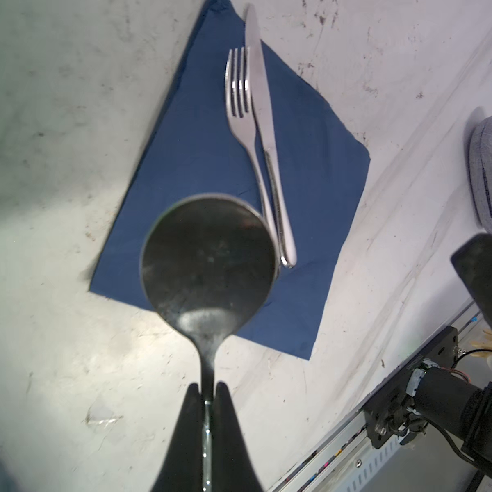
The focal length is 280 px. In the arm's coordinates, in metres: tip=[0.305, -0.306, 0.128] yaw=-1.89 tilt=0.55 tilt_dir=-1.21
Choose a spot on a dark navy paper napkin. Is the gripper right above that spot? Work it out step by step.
Dark navy paper napkin: pixel (195, 159)
Where the gripper would land: (139, 303)
Offset right in the picture ≈ 0.042 m
Offset up in the picture ≈ 0.091 m
Picture right, in the arm's axes = (cos(yaw), sin(yaw)) = (cos(-1.89), sin(-1.89)) = (-0.314, -0.949)
Picture up, in the arm's axes = (-sin(yaw), cos(yaw)) = (0.949, -0.314)
Move = offset right × picture right + offset up × picture up = 0.042 × (-0.314, -0.949) + 0.091 × (0.949, -0.314) = (0.073, -0.068) m
Goal = tip + move = (0.305, -0.306) + (0.073, -0.068) = (0.378, -0.374) m
Distance to move = √(0.073² + (-0.068)²) = 0.100 m
Lined up (within 0.02 m)? 0.100 ≥ 0.02, so no
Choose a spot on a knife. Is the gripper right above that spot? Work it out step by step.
Knife: pixel (261, 94)
Where the gripper would land: (139, 303)
Offset right in the picture ≈ 0.094 m
Offset up in the picture ≈ 0.139 m
Picture right, in the arm's axes = (cos(yaw), sin(yaw)) = (cos(-1.89), sin(-1.89)) = (-0.314, -0.949)
Picture up, in the arm's axes = (-sin(yaw), cos(yaw)) = (0.949, -0.314)
Move = offset right × picture right + offset up × picture up = 0.094 × (-0.314, -0.949) + 0.139 × (0.949, -0.314) = (0.102, -0.133) m
Goal = tip + move = (0.305, -0.306) + (0.102, -0.133) = (0.407, -0.439) m
Distance to move = √(0.102² + (-0.133)²) = 0.168 m
Lined up (within 0.02 m)? 0.168 ≥ 0.02, so no
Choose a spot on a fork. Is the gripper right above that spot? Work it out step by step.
Fork: pixel (236, 76)
Where the gripper would land: (139, 303)
Offset right in the picture ≈ 0.072 m
Offset up in the picture ≈ 0.147 m
Picture right, in the arm's axes = (cos(yaw), sin(yaw)) = (cos(-1.89), sin(-1.89)) = (-0.314, -0.949)
Picture up, in the arm's axes = (-sin(yaw), cos(yaw)) = (0.949, -0.314)
Move = offset right × picture right + offset up × picture up = 0.072 × (-0.314, -0.949) + 0.147 × (0.949, -0.314) = (0.117, -0.114) m
Goal = tip + move = (0.305, -0.306) + (0.117, -0.114) = (0.422, -0.420) m
Distance to move = √(0.117² + (-0.114)²) = 0.163 m
Lined up (within 0.02 m)? 0.163 ≥ 0.02, so no
